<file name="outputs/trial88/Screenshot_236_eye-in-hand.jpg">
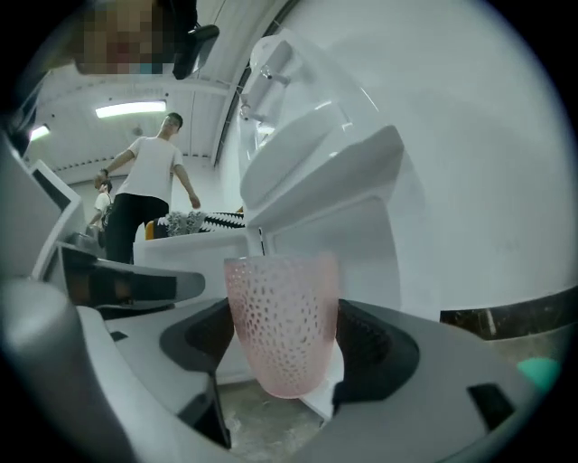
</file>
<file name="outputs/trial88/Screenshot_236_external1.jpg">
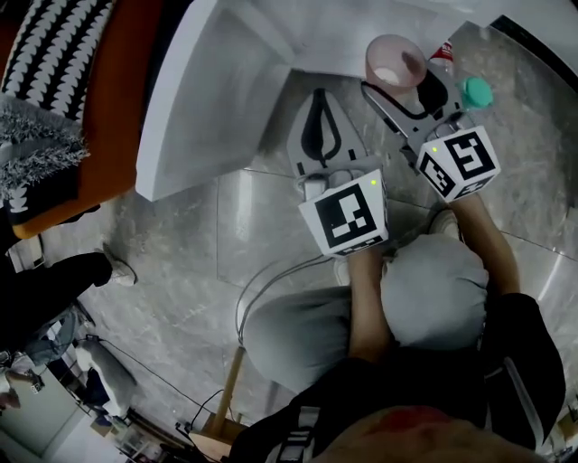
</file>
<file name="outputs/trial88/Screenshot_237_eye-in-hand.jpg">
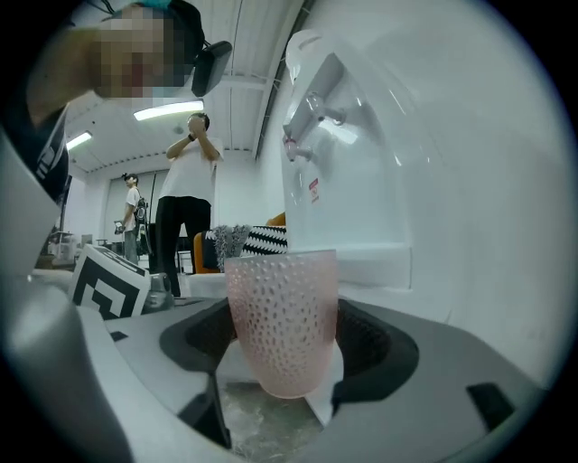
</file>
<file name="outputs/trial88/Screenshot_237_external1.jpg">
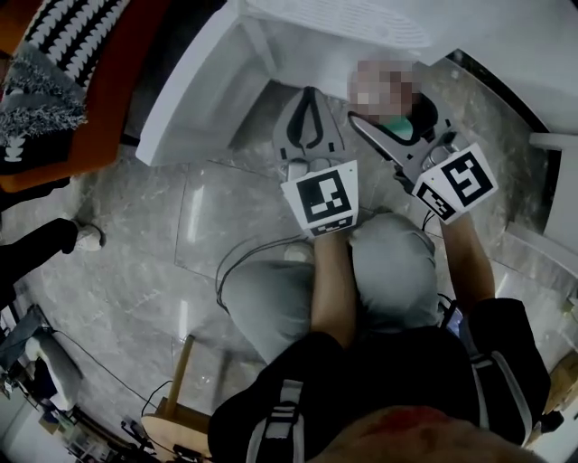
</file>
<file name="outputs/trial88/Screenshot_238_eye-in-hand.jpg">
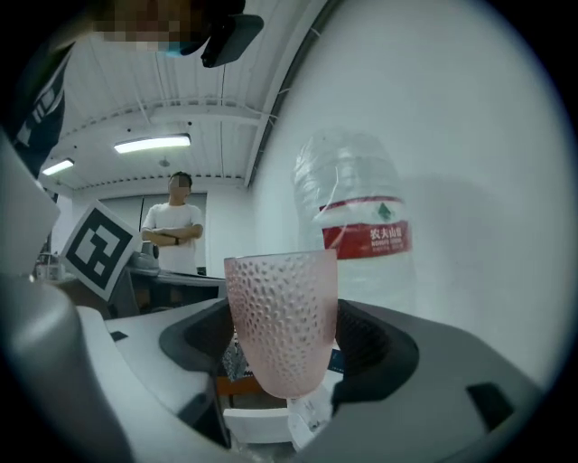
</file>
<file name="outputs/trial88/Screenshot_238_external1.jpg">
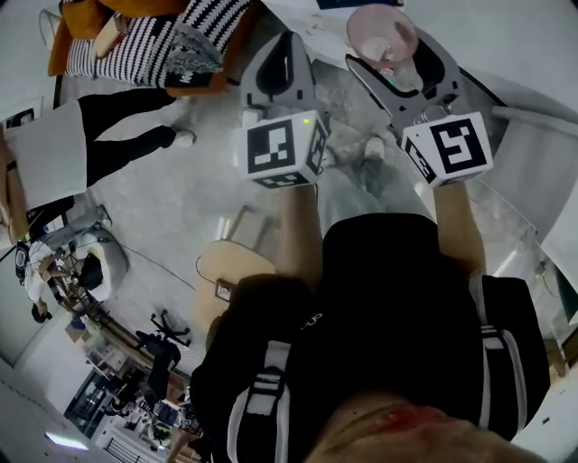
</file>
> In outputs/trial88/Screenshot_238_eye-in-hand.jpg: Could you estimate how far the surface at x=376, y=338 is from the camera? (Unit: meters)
around 0.044m
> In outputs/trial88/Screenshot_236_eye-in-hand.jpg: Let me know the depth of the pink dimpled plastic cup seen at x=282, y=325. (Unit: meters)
around 0.064m
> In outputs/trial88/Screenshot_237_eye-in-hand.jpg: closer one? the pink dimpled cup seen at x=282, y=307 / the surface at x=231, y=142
the pink dimpled cup seen at x=282, y=307
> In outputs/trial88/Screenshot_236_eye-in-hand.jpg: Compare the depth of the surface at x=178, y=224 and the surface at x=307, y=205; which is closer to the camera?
the surface at x=307, y=205
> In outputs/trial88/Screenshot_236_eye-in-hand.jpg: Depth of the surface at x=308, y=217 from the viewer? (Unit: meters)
around 0.193m
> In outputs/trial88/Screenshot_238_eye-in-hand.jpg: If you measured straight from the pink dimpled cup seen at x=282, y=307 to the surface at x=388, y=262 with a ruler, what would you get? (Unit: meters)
around 0.197m
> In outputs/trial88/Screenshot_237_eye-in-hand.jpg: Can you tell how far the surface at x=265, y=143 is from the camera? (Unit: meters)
around 2.300m
